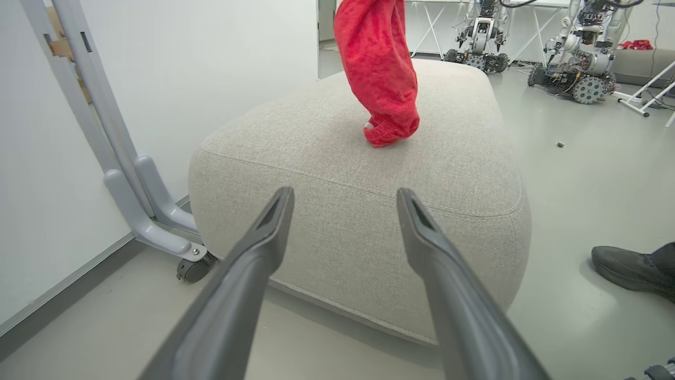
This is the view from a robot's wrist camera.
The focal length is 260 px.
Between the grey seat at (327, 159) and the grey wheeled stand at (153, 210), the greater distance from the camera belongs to the grey wheeled stand.
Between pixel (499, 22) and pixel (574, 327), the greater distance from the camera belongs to pixel (499, 22).
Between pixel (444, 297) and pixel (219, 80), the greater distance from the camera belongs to pixel (219, 80).
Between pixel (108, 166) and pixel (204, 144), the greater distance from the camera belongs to pixel (108, 166).
